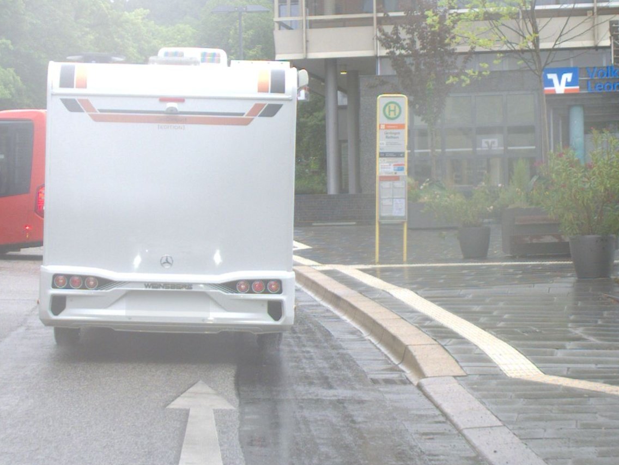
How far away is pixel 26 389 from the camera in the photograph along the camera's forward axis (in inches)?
556

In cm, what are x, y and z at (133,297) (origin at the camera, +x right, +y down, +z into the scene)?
(-151, 55, 1602)

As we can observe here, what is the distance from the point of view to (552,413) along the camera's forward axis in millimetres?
12636

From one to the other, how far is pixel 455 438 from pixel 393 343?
7.05 metres

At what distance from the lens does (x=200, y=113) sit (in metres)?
16.1

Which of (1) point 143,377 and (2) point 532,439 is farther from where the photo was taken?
(1) point 143,377

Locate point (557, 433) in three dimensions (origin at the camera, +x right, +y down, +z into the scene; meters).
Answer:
(1.55, 1.24, 11.72)

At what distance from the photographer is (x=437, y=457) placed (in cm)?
1103

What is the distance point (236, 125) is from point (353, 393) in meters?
2.95

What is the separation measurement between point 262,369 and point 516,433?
4475mm

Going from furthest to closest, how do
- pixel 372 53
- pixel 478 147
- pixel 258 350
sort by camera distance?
pixel 372 53, pixel 478 147, pixel 258 350

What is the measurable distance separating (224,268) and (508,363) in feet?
8.37

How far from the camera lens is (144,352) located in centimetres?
1607

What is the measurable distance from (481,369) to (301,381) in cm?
162

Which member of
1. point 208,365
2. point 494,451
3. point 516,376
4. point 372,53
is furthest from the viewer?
point 372,53

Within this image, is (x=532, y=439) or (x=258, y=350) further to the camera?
(x=258, y=350)

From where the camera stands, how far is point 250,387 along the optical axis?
1605 cm

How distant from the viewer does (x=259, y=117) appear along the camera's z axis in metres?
16.1

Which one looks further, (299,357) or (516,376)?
(299,357)

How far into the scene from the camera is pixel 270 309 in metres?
16.1

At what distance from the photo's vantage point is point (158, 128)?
52.7 feet

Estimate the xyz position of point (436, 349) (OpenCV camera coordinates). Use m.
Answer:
(1.12, 1.03, 16.61)

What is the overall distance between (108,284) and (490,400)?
3.95 metres
